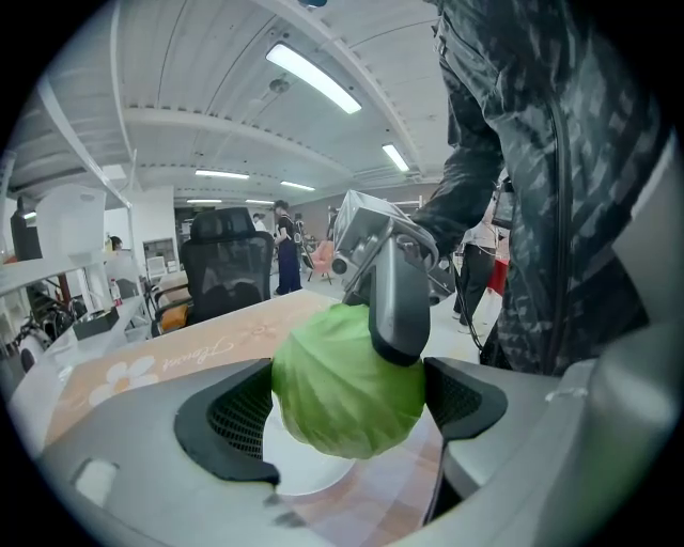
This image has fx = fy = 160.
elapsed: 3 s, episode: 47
Operator: What's the distance between the office chair at (222, 274) and the point at (402, 205)?
Robot: 4.24 meters
Operator: Give me the direct distance from the cabbage at (347, 379) to the point at (228, 167).
Robot: 4.83 meters
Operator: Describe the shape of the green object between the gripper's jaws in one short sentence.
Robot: It is roughly round, like a slightly uneven ball.
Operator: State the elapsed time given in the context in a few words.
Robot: 3 seconds
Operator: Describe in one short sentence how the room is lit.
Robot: The room is brightly lit by long white ceiling lights.
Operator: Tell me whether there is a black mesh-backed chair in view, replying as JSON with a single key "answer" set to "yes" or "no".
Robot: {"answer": "yes"}
